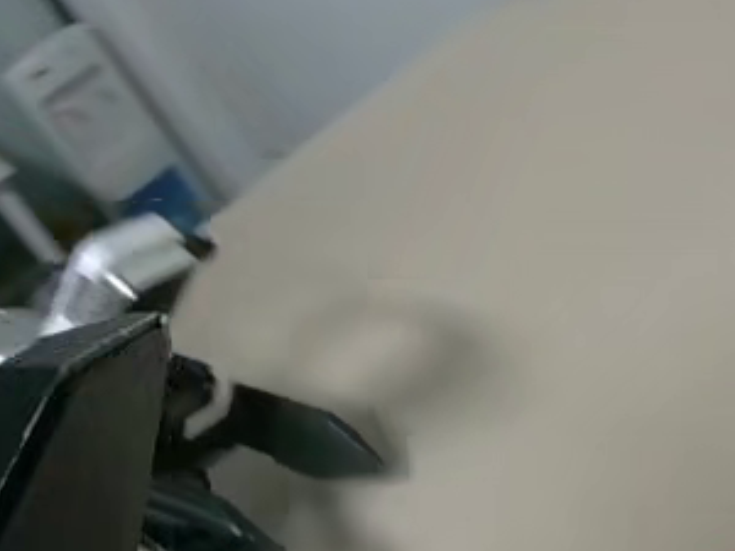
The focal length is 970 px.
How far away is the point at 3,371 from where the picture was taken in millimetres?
79

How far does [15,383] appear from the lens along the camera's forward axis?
77mm

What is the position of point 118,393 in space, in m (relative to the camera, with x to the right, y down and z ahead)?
(-0.023, 0.011, 0.088)

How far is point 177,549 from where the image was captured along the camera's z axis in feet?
1.046

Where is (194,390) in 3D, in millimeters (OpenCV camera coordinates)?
(-64, 42, 357)

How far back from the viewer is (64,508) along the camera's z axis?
0.073 meters

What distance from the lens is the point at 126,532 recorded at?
0.289 ft

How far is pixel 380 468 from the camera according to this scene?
38.3 cm

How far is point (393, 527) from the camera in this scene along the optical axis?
35.1cm

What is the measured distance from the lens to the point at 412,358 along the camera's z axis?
43.0 cm

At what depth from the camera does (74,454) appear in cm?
7.6
